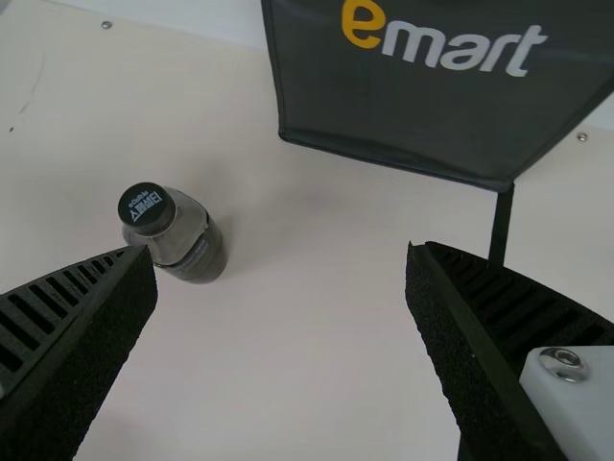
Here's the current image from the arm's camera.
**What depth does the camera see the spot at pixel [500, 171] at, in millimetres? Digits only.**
432

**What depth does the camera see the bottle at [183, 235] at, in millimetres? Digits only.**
315

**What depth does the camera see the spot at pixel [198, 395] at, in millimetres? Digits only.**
392

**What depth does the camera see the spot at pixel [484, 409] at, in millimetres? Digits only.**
68

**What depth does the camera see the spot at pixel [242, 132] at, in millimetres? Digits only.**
498

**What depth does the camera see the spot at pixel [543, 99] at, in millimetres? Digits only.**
314

